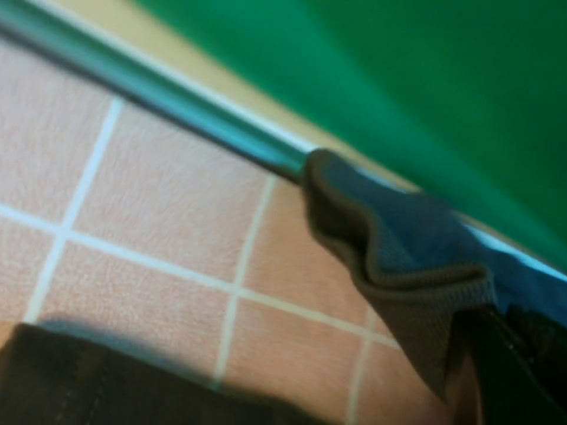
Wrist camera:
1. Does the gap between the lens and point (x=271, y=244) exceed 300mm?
no
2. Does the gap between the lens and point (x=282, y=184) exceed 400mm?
no
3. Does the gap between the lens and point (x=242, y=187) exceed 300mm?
no
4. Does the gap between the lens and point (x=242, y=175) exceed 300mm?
no
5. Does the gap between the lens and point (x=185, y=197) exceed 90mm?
yes
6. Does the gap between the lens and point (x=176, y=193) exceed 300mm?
no
